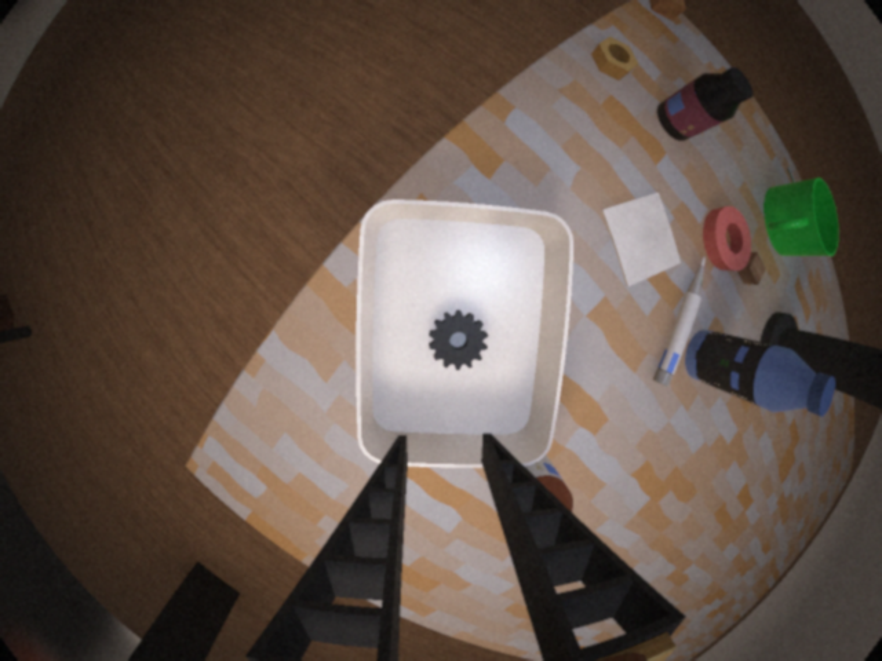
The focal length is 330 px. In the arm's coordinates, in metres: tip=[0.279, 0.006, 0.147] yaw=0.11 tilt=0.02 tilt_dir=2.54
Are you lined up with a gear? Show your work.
Gear: pixel (463, 350)
Going straight down, the gripper lands at: (438, 385)
Offset right in the image ~ 0.017 m
Offset up in the image ~ 0.030 m
Image right, in the arm's axes = (cos(yaw), sin(yaw)) = (cos(0.11), sin(0.11)) = (0.994, 0.110)
Image up, in the arm's axes = (-sin(yaw), cos(yaw)) = (-0.110, 0.994)
Move = offset right * image right + offset up * image up = 0.017 * (0.994, 0.110) + 0.030 * (-0.110, 0.994) = (0.014, 0.032) m
Goal = tip + move = (0.279, 0.006) + (0.014, 0.032) = (0.293, 0.038) m
Length of the move = sqrt(0.014**2 + 0.032**2) = 0.035 m
Lined up (within 0.02 m)? 0.035 >= 0.02, so no
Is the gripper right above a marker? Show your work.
Marker: pixel (681, 329)
Going straight down, the gripper lands at: (438, 385)
Offset right in the image ~ 0.221 m
Offset up in the image ~ 0.044 m
Image right, in the arm's axes = (cos(yaw), sin(yaw)) = (cos(0.11), sin(0.11)) = (0.994, 0.110)
Image up, in the arm's axes = (-sin(yaw), cos(yaw)) = (-0.110, 0.994)
Move = offset right * image right + offset up * image up = 0.221 * (0.994, 0.110) + 0.044 * (-0.110, 0.994) = (0.215, 0.068) m
Goal = tip + move = (0.279, 0.006) + (0.215, 0.068) = (0.494, 0.074) m
Length of the move = sqrt(0.215**2 + 0.068**2) = 0.225 m
Lined up (within 0.02 m)? 0.225 >= 0.02, so no
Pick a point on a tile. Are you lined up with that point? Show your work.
Tile: pixel (641, 237)
Going straight down, the gripper lands at: (438, 385)
Offset right in the image ~ 0.179 m
Offset up in the image ~ 0.125 m
Image right, in the arm's axes = (cos(yaw), sin(yaw)) = (cos(0.11), sin(0.11)) = (0.994, 0.110)
Image up, in the arm's axes = (-sin(yaw), cos(yaw)) = (-0.110, 0.994)
Move = offset right * image right + offset up * image up = 0.179 * (0.994, 0.110) + 0.125 * (-0.110, 0.994) = (0.164, 0.144) m
Goal = tip + move = (0.279, 0.006) + (0.164, 0.144) = (0.443, 0.150) m
Length of the move = sqrt(0.164**2 + 0.144**2) = 0.218 m
Lined up (within 0.02 m)? 0.218 >= 0.02, so no
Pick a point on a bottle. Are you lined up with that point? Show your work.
Bottle: pixel (758, 372)
Going straight down, the gripper lands at: (438, 385)
Offset right in the image ~ 0.246 m
Offset up in the image ~ 0.022 m
Image right, in the arm's axes = (cos(yaw), sin(yaw)) = (cos(0.11), sin(0.11)) = (0.994, 0.110)
Image up, in the arm's axes = (-sin(yaw), cos(yaw)) = (-0.110, 0.994)
Move = offset right * image right + offset up * image up = 0.246 * (0.994, 0.110) + 0.022 * (-0.110, 0.994) = (0.242, 0.049) m
Goal = tip + move = (0.279, 0.006) + (0.242, 0.049) = (0.521, 0.055) m
Length of the move = sqrt(0.242**2 + 0.049**2) = 0.247 m
Lined up (within 0.02 m)? 0.247 >= 0.02, so no
